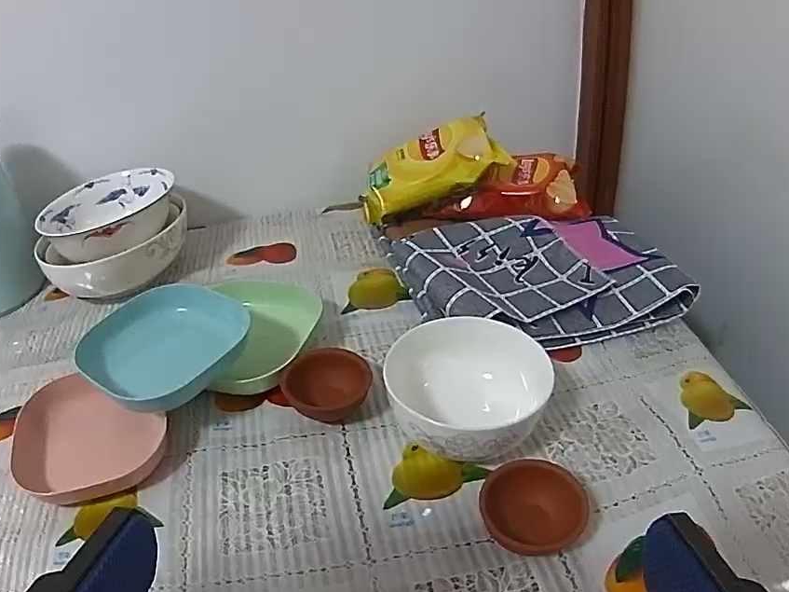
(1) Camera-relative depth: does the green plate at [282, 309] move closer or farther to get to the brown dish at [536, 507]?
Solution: Closer
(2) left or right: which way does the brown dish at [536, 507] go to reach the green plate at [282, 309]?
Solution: Left
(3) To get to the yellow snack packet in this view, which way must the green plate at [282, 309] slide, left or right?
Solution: Right
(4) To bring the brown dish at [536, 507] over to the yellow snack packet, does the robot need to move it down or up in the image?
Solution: Up
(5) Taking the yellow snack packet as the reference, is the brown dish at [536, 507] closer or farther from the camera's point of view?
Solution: Closer
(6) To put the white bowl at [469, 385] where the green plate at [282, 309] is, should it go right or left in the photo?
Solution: Left
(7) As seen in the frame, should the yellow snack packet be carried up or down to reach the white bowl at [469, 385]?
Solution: Down
